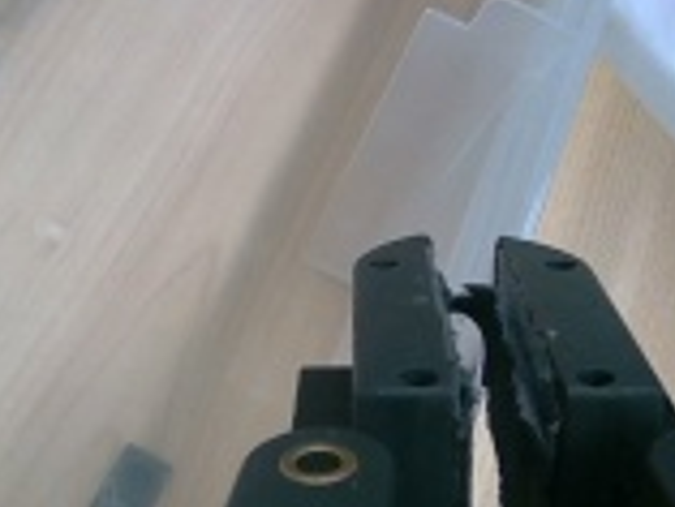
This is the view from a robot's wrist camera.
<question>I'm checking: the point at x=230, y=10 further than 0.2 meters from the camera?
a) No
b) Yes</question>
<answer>b</answer>
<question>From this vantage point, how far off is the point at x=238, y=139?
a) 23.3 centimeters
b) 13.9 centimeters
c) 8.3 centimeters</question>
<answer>a</answer>
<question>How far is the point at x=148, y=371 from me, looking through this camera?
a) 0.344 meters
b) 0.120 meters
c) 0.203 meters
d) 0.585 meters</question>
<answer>c</answer>
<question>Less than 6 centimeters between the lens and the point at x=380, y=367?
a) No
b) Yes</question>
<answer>a</answer>
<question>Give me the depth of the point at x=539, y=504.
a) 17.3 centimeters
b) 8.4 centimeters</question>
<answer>b</answer>
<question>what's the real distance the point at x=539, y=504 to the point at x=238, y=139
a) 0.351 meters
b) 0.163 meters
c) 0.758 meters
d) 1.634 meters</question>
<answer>b</answer>
